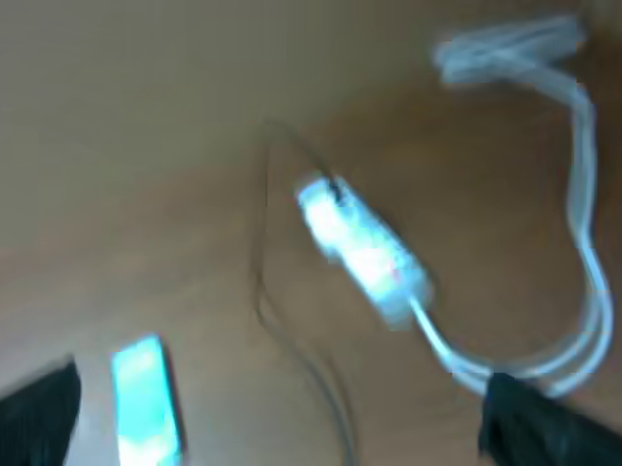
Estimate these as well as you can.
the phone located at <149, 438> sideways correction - 0.15 m left.
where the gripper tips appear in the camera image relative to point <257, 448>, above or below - Above.
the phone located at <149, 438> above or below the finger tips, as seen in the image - Below.
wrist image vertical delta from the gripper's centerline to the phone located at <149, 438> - 0.33 m down.
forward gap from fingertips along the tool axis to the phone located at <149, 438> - 0.25 m.
